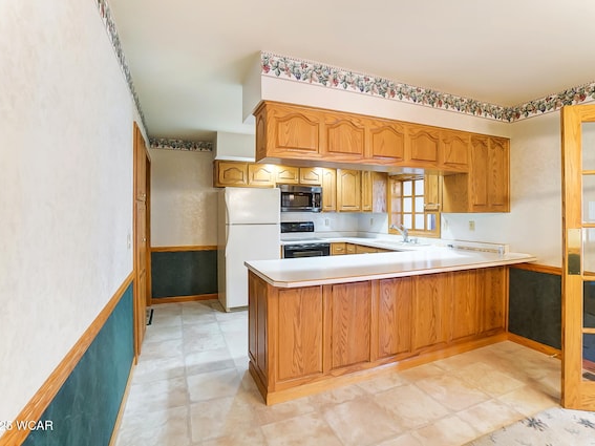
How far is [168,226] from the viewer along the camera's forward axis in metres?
4.74

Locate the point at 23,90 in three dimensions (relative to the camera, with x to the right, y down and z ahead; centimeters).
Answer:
(-69, -33, 81)

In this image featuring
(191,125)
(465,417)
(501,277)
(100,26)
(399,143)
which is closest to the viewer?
(100,26)

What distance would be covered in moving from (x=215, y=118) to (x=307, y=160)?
178 cm

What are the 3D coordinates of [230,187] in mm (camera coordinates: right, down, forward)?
(-925, -495, 4350)

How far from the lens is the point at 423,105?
2.81m

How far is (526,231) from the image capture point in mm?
3108

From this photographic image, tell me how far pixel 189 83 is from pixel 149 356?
2487 millimetres

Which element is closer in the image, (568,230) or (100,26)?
(100,26)

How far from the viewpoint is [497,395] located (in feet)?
7.23

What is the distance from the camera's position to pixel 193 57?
226 cm

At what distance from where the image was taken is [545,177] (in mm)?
2966

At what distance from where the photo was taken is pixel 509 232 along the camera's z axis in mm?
3252

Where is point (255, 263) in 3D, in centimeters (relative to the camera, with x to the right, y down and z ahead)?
(-35, 35, 265)

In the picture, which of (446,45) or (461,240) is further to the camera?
(461,240)

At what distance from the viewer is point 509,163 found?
3.30 metres

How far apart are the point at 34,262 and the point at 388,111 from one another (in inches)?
100

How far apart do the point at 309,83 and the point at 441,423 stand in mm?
2486

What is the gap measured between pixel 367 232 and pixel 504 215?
7.61ft

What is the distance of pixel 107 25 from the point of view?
66.7 inches

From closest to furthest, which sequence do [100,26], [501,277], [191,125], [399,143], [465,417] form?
[100,26]
[465,417]
[399,143]
[501,277]
[191,125]

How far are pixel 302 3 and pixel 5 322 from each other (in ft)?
6.01
